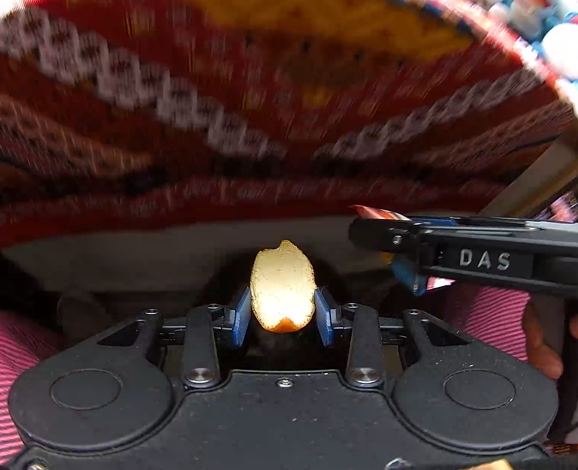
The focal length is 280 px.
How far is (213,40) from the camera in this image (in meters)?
0.128

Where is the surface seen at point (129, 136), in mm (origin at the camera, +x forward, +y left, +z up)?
(173, 116, 71)

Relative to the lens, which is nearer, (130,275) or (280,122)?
(280,122)

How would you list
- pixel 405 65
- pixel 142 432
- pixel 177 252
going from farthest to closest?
pixel 177 252, pixel 405 65, pixel 142 432

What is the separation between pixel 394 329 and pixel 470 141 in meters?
0.253

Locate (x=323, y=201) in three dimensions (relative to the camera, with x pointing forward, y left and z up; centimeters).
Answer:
(30.8, -3.8, 3.7)

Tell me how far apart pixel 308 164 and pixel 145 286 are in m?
0.490

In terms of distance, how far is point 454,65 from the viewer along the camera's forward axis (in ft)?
0.518

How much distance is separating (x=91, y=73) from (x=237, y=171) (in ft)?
0.493

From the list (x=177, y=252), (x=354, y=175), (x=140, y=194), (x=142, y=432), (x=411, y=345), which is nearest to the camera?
(x=142, y=432)

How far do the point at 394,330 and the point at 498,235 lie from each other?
51mm

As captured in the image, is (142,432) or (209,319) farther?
(209,319)

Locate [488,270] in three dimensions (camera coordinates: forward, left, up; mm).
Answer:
(80, -70, -13)

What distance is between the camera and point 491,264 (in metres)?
0.079

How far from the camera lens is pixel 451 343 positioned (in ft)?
0.248

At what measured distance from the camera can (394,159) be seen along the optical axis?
259 millimetres

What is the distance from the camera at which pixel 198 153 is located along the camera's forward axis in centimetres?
21.0

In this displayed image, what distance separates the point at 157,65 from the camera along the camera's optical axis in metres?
0.132

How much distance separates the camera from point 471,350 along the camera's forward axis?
63mm

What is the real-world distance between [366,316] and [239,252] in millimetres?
407

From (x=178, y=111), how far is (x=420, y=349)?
0.190m

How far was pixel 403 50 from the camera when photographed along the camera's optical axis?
0.484ft
